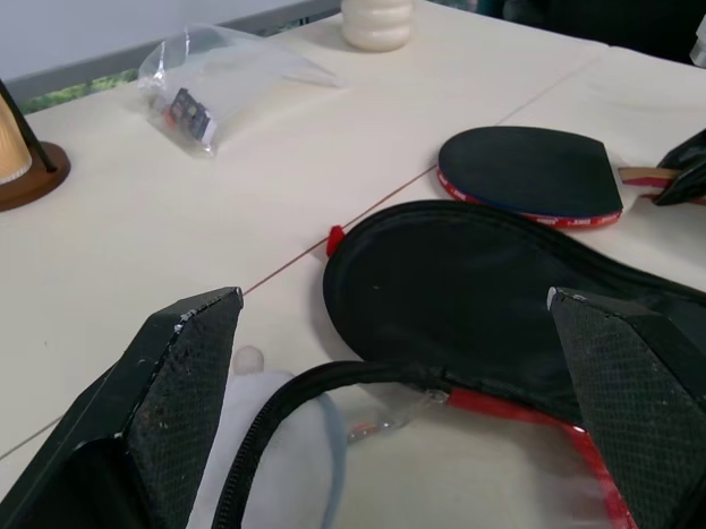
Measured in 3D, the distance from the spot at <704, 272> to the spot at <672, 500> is 0.31 meters.
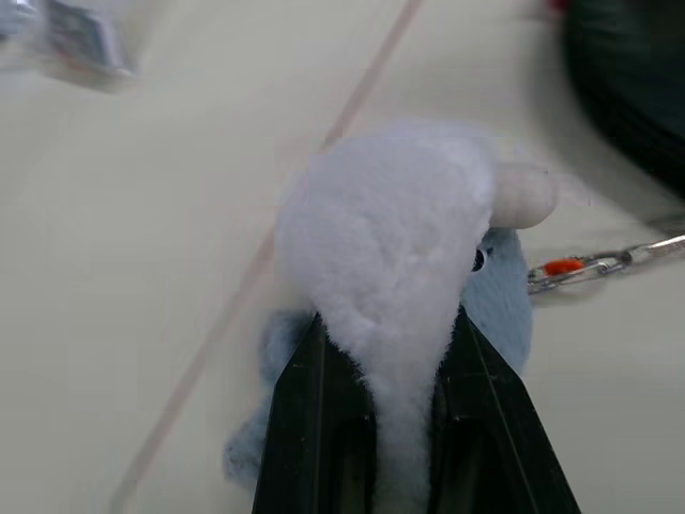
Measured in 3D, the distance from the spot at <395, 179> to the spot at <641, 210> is 0.09 meters.
